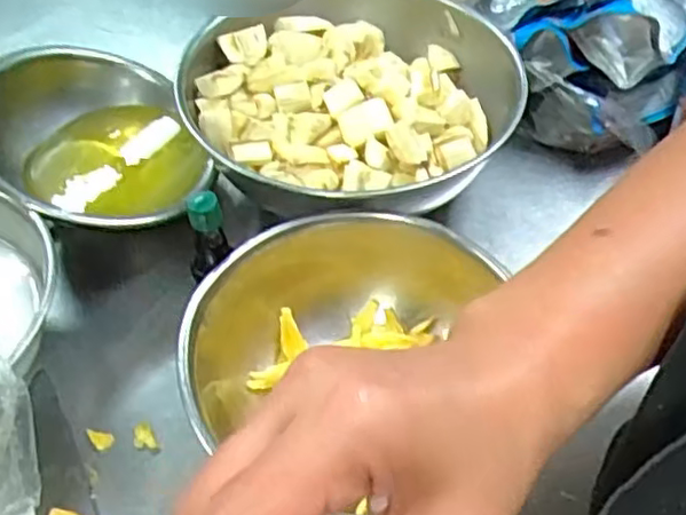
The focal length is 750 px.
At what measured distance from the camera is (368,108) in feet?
1.533

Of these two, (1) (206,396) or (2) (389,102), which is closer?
(1) (206,396)

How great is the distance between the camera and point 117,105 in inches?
20.67

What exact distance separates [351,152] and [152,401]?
0.617ft

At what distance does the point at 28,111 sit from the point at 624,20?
0.399 metres

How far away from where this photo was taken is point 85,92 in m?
0.514

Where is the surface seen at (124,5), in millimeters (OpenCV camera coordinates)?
(-194, -224, 658)

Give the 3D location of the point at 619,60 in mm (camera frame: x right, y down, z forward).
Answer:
(187, -134, 495)

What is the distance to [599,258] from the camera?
275 millimetres

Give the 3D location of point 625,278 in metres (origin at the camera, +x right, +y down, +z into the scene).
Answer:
(0.103, 0.008, 0.268)

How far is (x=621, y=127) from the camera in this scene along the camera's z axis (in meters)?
0.515

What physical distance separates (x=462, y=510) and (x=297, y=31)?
38.6cm

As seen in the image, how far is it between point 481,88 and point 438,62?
4.0 centimetres

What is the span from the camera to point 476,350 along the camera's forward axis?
0.812ft

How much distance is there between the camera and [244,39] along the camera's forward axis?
0.506 metres

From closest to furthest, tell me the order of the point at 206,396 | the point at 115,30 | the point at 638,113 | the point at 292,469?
1. the point at 292,469
2. the point at 206,396
3. the point at 638,113
4. the point at 115,30

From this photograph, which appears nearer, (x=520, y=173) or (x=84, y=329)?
(x=84, y=329)

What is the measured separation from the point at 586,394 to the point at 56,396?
0.994 ft

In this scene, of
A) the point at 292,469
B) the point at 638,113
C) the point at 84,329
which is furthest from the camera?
the point at 638,113

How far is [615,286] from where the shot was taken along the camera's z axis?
26.7 cm

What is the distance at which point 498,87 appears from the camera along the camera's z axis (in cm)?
54.9

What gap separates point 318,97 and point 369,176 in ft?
0.218

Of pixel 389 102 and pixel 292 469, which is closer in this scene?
pixel 292 469
